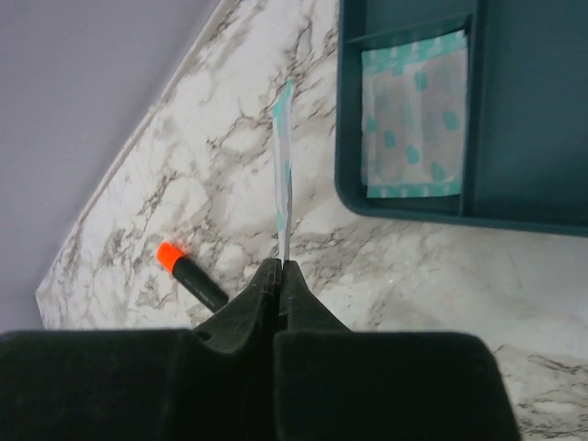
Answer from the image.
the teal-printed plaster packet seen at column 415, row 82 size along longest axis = 3.7 in.
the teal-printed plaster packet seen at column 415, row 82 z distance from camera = 8.6 in.
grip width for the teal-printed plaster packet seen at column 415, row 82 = 2.5 in.
